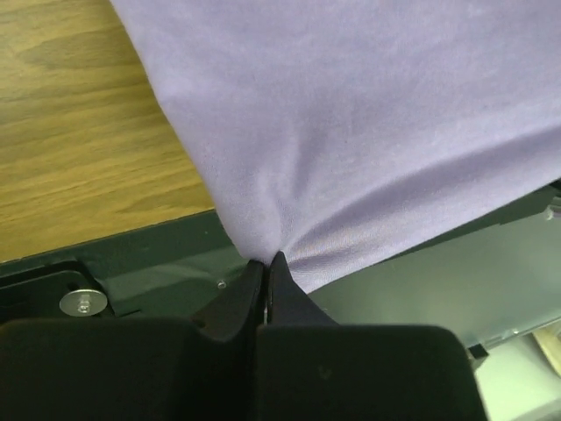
- The point at <360, 271> is how far from the camera?
- approximately 35.7 cm
- Depth of the point at <339, 393> from the viewer?
- approximately 3.0 cm
- Say whether the point at <95, 284> is located less than 60 cm from the camera that shot this.
- yes
